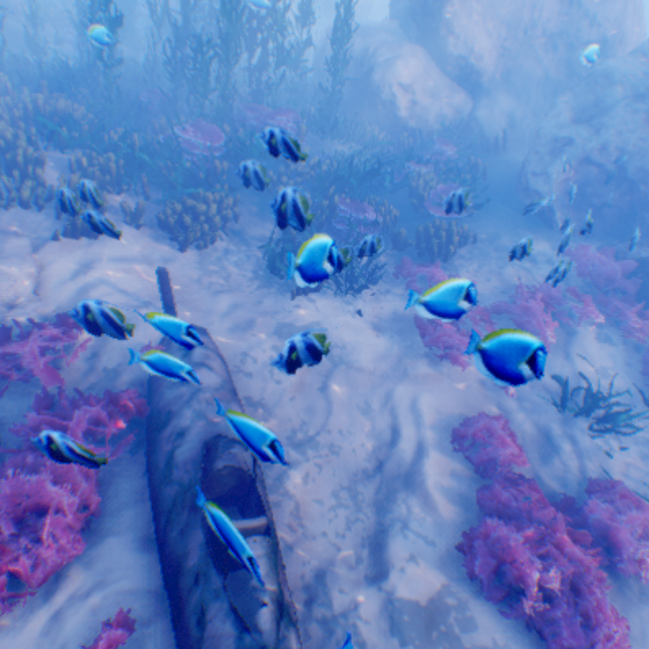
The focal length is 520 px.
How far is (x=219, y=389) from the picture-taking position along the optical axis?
7760 millimetres

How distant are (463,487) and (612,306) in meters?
6.27

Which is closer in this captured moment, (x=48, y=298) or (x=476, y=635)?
(x=476, y=635)

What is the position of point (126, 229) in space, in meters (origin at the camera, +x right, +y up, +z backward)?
(-3.96, 1.95, -10.69)

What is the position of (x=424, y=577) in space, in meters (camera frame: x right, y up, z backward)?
(1.23, -3.06, -6.50)

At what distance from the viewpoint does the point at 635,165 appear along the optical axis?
1350 cm

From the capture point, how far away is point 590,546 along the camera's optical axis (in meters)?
7.02

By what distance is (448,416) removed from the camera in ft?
29.9

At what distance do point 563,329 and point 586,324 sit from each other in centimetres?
64

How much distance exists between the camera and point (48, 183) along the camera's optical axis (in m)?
10.9

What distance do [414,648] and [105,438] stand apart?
471cm

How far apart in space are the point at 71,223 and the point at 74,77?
23.3ft

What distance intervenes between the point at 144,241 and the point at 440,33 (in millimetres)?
11410

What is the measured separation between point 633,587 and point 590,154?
11.2 metres

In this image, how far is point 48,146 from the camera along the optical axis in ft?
38.8

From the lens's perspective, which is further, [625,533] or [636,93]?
[636,93]

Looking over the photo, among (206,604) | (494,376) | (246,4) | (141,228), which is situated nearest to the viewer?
(494,376)

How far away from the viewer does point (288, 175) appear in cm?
1285

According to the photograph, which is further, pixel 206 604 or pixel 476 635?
pixel 476 635

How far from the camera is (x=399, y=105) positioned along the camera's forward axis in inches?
622

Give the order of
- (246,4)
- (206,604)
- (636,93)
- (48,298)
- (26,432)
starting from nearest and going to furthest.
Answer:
(206,604) < (26,432) < (48,298) < (246,4) < (636,93)

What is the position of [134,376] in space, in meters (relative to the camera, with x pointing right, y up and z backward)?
(-2.91, -0.78, -8.33)

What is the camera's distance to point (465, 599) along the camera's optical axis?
6.32 m
